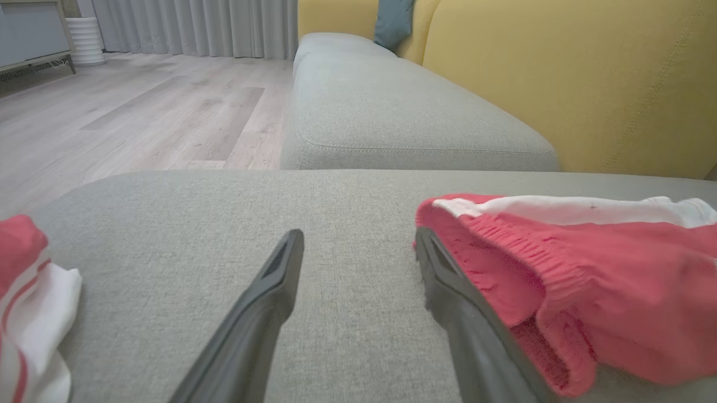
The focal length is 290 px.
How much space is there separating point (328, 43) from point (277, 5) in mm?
1972

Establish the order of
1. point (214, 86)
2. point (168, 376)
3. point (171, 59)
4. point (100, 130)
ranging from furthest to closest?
point (171, 59)
point (214, 86)
point (100, 130)
point (168, 376)

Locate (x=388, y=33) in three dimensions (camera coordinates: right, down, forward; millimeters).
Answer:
(173, -973, 1672)

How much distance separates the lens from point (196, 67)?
8.523 ft

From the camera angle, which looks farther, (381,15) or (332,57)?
(381,15)

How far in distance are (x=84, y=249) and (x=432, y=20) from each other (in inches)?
60.51

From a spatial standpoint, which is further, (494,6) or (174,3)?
(174,3)

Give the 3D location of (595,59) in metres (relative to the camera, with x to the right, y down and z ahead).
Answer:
(0.470, -0.282, 0.556)

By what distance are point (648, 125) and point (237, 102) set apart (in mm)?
1861

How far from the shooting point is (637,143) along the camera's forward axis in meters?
0.516

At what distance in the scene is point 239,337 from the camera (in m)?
0.061

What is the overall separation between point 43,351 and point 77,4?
3691 millimetres

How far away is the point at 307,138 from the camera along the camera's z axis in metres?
0.516

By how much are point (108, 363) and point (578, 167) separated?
76.3 centimetres

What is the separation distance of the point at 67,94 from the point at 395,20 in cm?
203.1

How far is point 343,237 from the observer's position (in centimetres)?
22.3

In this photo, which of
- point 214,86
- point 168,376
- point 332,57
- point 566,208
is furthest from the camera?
point 214,86

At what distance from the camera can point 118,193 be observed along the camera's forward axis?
271 millimetres

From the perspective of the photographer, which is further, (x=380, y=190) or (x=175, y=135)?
(x=175, y=135)

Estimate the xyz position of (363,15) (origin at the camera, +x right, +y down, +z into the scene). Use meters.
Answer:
(0.044, -1.540, 2.392)

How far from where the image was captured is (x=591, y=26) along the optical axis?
0.569 m

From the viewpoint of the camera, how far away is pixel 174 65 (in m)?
2.637

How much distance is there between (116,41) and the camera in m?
2.956
